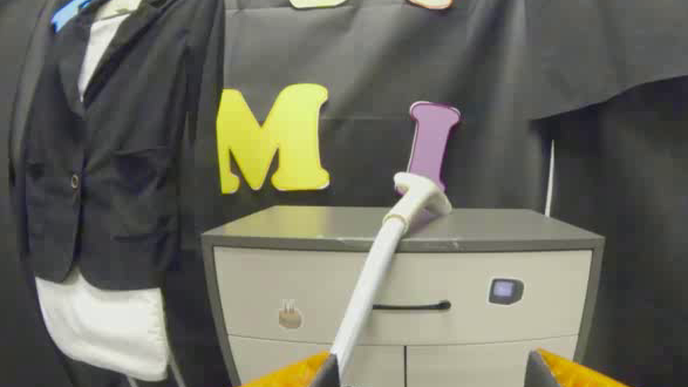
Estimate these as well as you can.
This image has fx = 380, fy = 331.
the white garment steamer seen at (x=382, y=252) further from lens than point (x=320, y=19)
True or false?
False
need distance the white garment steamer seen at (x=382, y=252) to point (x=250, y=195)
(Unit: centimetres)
67.7 centimetres
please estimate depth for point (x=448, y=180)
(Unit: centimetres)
103.0 centimetres
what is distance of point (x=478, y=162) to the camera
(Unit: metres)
0.998 metres
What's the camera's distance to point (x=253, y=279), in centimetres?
46.4 centimetres
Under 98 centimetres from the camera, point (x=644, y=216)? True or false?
True
